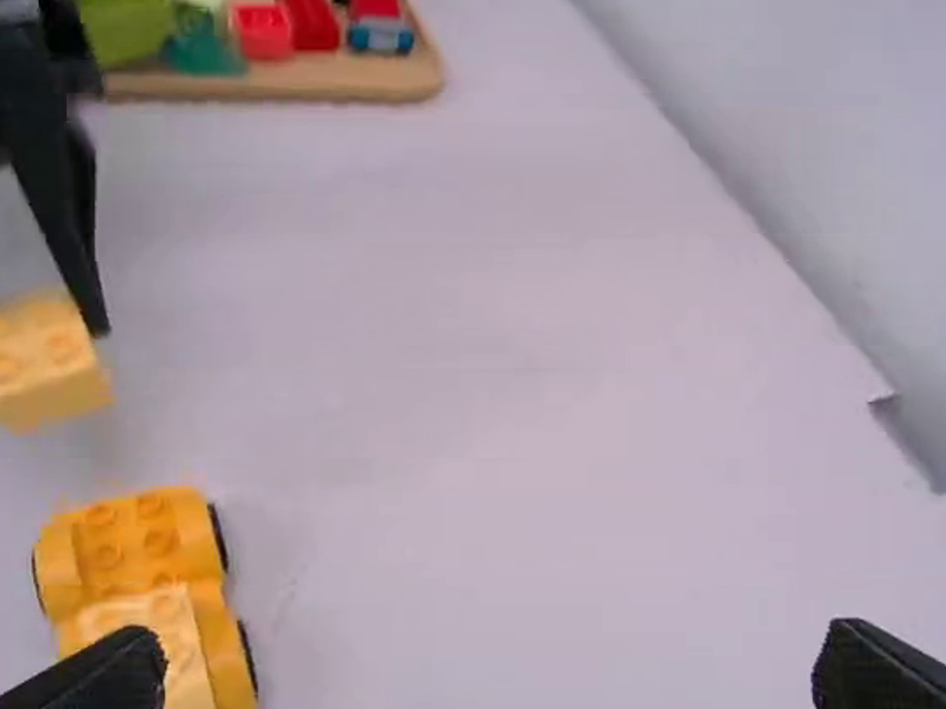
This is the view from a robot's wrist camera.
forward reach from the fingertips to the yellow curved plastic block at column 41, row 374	11 centimetres.
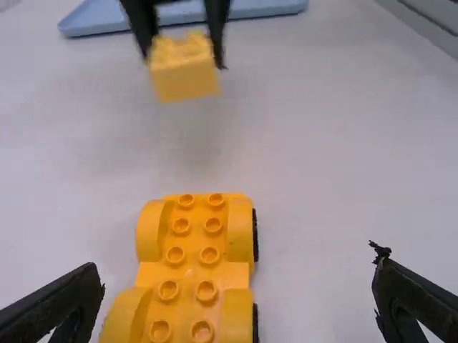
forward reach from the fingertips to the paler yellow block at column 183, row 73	7 centimetres.
